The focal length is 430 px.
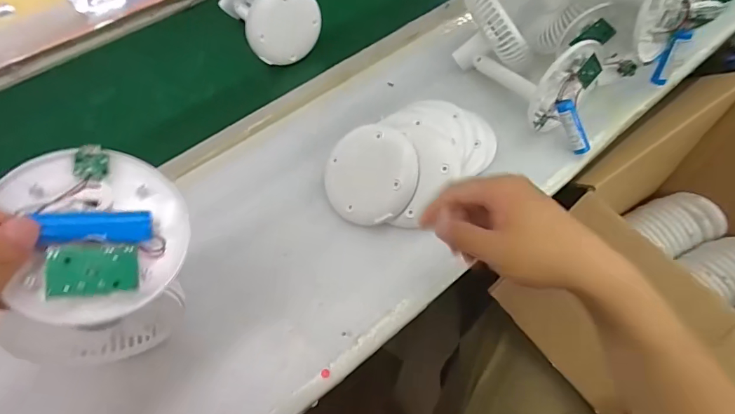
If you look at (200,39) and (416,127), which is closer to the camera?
(416,127)

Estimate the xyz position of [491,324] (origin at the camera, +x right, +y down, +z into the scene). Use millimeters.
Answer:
(178, 169, 621)

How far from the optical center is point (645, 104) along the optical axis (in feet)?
1.874

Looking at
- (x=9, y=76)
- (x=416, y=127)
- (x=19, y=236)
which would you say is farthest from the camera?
(x=9, y=76)

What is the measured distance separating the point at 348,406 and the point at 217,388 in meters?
0.486

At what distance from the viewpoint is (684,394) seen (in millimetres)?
274

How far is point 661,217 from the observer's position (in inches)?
31.86

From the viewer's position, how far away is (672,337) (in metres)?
0.274

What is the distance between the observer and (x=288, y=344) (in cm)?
40.8

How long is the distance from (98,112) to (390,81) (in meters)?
0.412

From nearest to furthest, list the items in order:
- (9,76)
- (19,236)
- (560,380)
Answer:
(19,236) → (560,380) → (9,76)

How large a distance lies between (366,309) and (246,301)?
11.9 cm

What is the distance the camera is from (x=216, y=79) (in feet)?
2.166

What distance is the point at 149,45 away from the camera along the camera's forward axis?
677 mm

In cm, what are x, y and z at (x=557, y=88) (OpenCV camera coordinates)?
(21.8, -13.6, 49.7)

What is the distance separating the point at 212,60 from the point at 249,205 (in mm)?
311

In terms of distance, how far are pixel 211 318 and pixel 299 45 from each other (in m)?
0.404

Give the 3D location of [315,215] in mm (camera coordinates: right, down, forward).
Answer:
(-57, 9, 482)

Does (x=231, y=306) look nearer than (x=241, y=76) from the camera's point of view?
Yes

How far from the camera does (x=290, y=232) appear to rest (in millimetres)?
469

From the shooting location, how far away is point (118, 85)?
639 mm

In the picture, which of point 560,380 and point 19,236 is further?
point 560,380

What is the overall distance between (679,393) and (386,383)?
63.6cm
